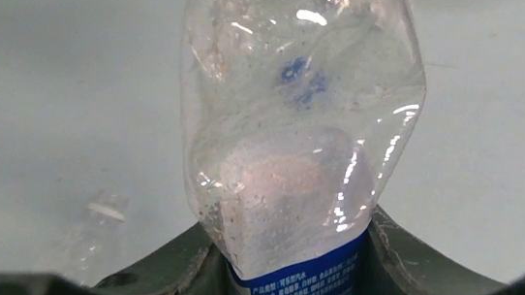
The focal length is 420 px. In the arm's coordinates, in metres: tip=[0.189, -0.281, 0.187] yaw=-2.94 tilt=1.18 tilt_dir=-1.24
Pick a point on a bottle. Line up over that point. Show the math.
Bottle: pixel (294, 213)
Spot straight below the gripper: (301, 198)
Gap right in the image ≈ 0.016 m
Gap up in the image ≈ -0.012 m
Image right, in the arm's axes = (cos(yaw), sin(yaw)) = (cos(-2.94), sin(-2.94)) = (-0.980, -0.200)
Image up, in the arm's axes = (-sin(yaw), cos(yaw)) = (0.200, -0.980)
Move = gap right * image right + gap up * image up = 0.016 * (-0.980, -0.200) + (-0.012) * (0.200, -0.980) = (-0.018, 0.009) m
New position = tip + move = (0.189, -0.281) + (-0.018, 0.009) = (0.171, -0.272) m
Length of the move = sqrt((-0.018)^2 + 0.009^2) = 0.02012 m
Lined up before the move (within 0.02 m)? 0.02012 >= 0.02, so no
